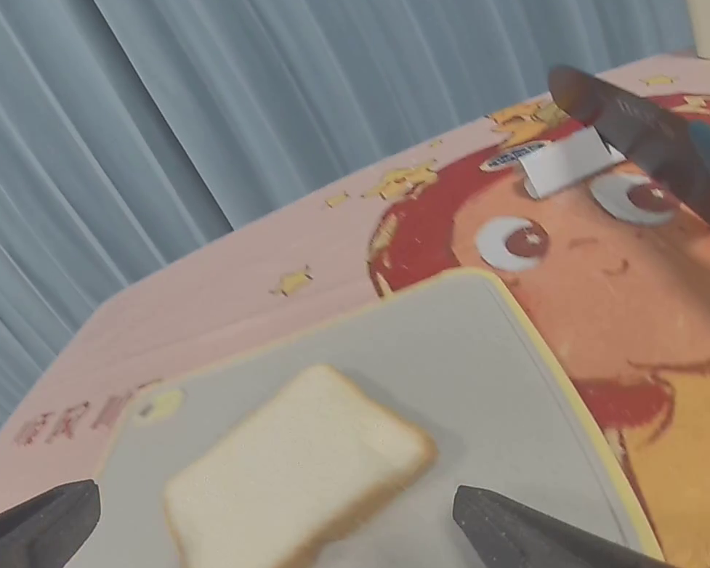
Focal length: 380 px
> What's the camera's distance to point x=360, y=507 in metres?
Close to 0.117 m.
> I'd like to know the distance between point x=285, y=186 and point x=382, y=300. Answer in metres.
Somewhere around 0.826 m.
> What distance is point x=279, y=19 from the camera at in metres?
That's 0.781 m.
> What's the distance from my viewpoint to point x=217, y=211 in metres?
Maybe 0.990 m.
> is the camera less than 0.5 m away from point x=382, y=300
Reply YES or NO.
YES
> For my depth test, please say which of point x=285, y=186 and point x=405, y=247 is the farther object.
It would be point x=285, y=186.
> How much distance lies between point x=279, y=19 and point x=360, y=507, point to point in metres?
Estimated: 0.982 m.
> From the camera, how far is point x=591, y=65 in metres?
Roughly 0.824 m from the viewpoint.
